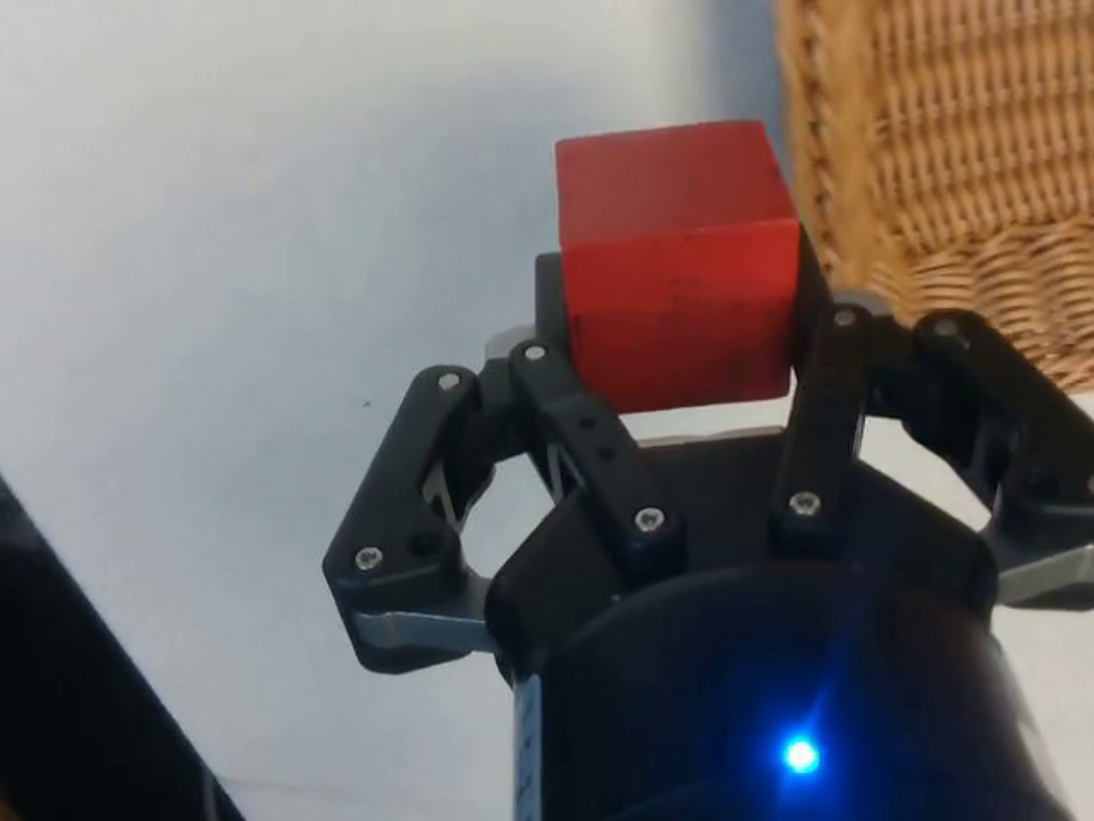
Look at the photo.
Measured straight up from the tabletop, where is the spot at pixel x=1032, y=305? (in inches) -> 1.4 in
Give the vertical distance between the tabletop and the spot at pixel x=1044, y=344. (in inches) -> 2.0 in
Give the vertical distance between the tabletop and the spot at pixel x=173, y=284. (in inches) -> 0.0 in
